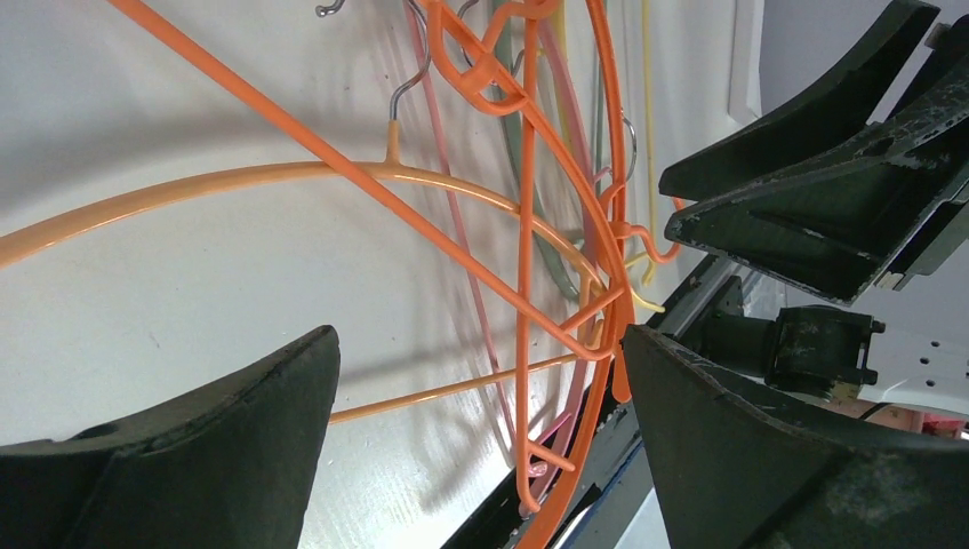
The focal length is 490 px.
The lateral move that lines the hand up with the metal hook near (408, 85) is 3 cm left.
The along-axis distance from the fingertips to the metal hook near (408, 85) works out to 13 cm.
